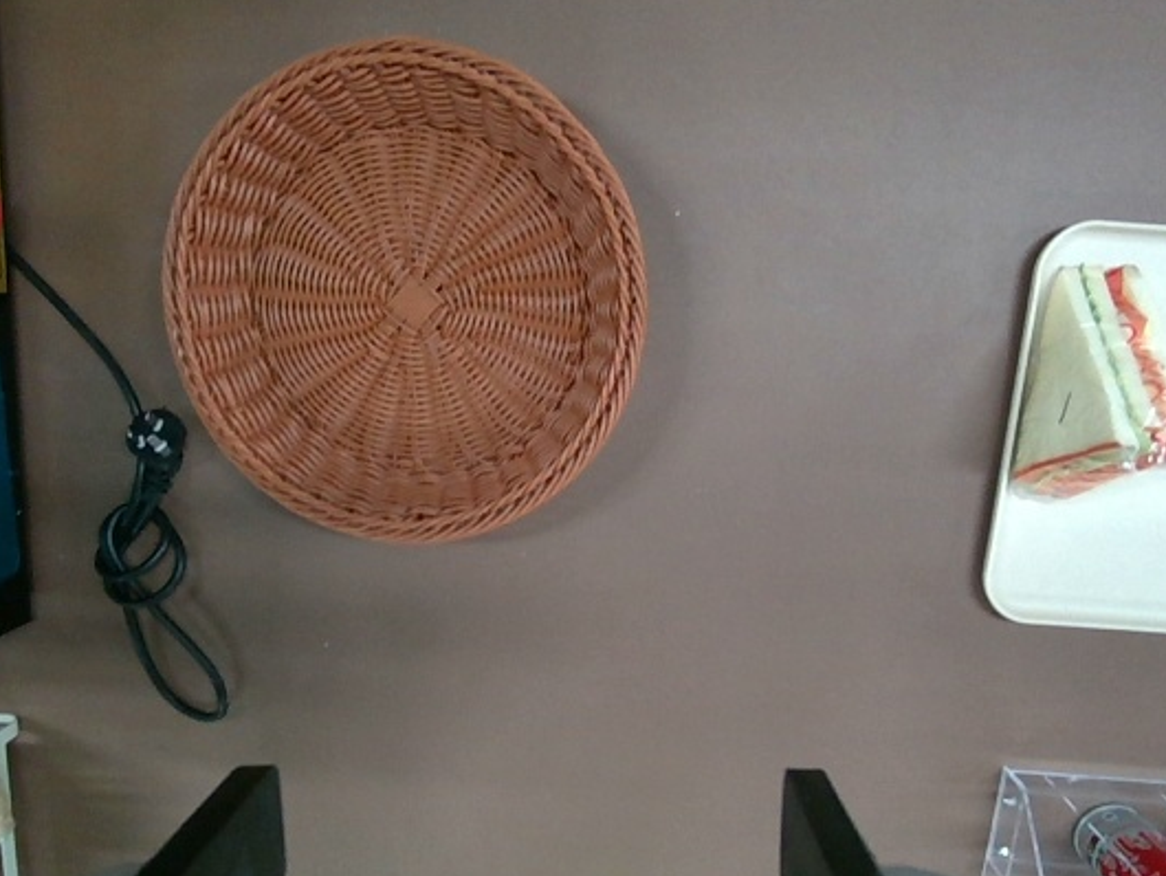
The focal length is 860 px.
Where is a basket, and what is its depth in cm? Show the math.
Position in the image: (408, 265)
Endpoints: (362, 45), (448, 538)
Size in pixels = √((448 − 362)² + (538 − 45)²) = 500 px
Physical size ≈ 28.8 cm
Depth = focal length × physical size ÷ size in pixels = 860 × 28.8 ÷ 500 = 49.5 cm
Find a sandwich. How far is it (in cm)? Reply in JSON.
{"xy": [1103, 419], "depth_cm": 47.7}
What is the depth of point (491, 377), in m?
0.56
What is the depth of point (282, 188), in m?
0.53
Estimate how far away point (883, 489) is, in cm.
57.8
